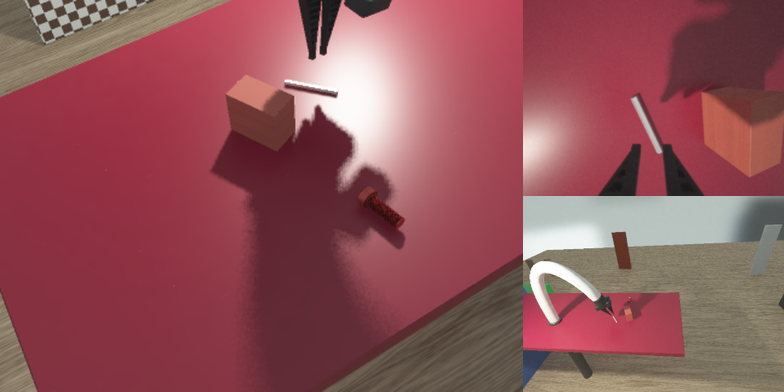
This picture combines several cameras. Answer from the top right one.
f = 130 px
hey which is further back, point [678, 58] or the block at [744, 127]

point [678, 58]

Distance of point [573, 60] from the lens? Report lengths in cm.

12.0

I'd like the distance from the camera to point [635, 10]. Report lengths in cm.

12.9

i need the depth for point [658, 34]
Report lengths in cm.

13.9

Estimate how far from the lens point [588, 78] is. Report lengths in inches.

5.0

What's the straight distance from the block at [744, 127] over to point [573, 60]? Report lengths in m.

0.171

